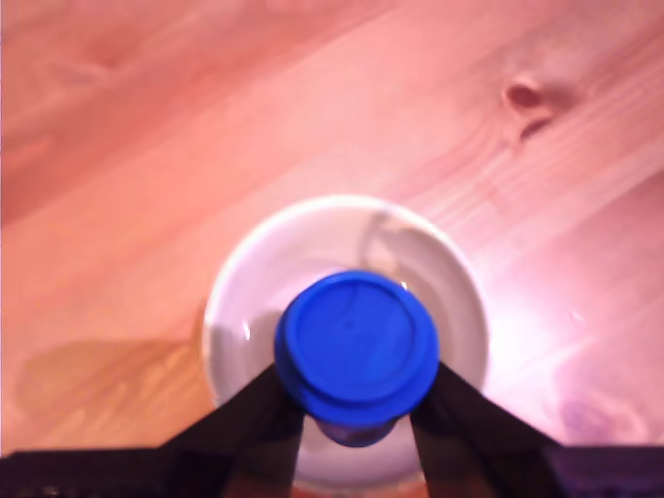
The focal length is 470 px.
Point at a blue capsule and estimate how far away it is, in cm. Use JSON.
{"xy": [357, 350], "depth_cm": 8.9}
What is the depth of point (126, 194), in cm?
22.2
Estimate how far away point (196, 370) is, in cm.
20.4
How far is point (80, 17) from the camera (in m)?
0.243
